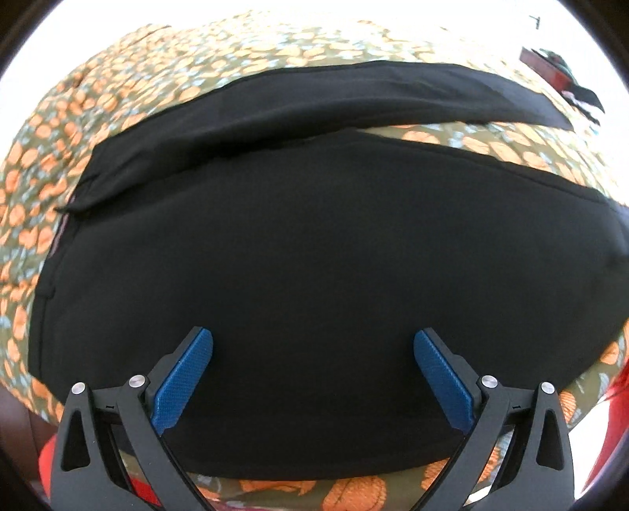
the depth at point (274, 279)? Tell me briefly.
The camera sees point (274, 279) at a depth of 4.7 in.

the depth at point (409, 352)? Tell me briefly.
The camera sees point (409, 352) at a depth of 4.0 in.

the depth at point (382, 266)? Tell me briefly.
The camera sees point (382, 266) at a depth of 4.7 in.

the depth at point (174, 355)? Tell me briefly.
The camera sees point (174, 355) at a depth of 3.2 in.

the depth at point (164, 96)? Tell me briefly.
The camera sees point (164, 96) at a depth of 11.6 in.

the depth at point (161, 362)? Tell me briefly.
The camera sees point (161, 362) at a depth of 2.9 in.

